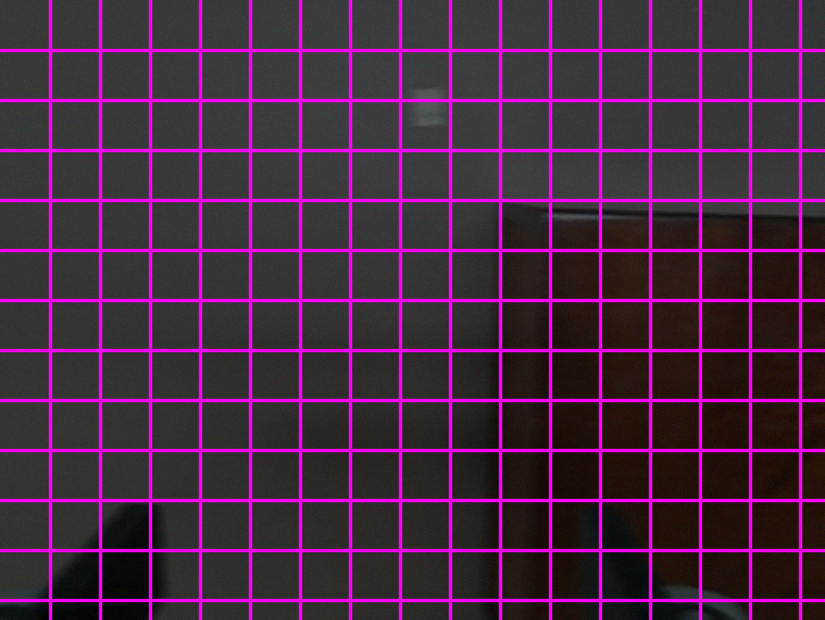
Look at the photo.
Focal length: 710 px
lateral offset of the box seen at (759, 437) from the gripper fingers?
19.4 cm right
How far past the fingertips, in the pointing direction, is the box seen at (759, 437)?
21.0 cm
